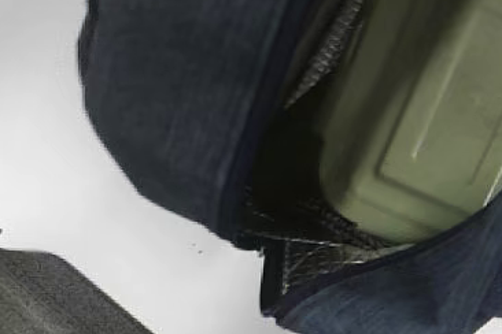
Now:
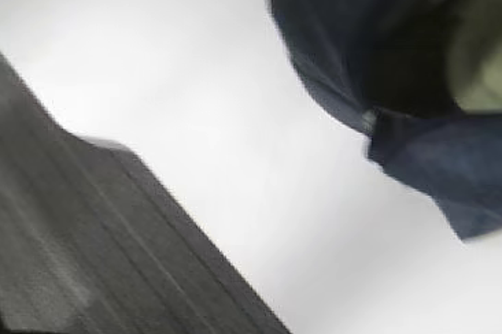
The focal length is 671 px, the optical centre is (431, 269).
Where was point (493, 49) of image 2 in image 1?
[359, 162]
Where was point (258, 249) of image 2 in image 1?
out of view
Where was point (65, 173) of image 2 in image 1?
hidden
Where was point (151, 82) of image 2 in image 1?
[59, 191]
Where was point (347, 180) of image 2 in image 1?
hidden
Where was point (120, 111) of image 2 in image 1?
[36, 224]
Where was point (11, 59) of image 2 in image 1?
out of view
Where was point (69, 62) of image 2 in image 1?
out of view
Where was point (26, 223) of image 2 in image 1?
out of view
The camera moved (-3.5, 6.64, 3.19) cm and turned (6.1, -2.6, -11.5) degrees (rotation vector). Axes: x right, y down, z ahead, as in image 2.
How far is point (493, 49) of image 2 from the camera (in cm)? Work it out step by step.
Same point in image 1: (359, 162)
Lens distortion: small
Without the rotation = (359, 162) rotated by (-6.1, 2.6, 11.5) degrees = (405, 225)
Disparity in y = 225 − 49 = 176 px
Pixels from centre = 225 − 269 = -44 px
Depth = (focal length × move down − pixels from centre × move ahead) ÷ disparity = (671 × 6.64 − (-44) × 3.19) ÷ 176 = (4455.44 − (-140.36)) ÷ 176 = 4595.8 ÷ 176 = 26.1 cm
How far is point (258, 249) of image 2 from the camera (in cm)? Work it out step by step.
Same point in image 1: out of view, so can't triangulate
Estimated depth ≈ 36.3 cm
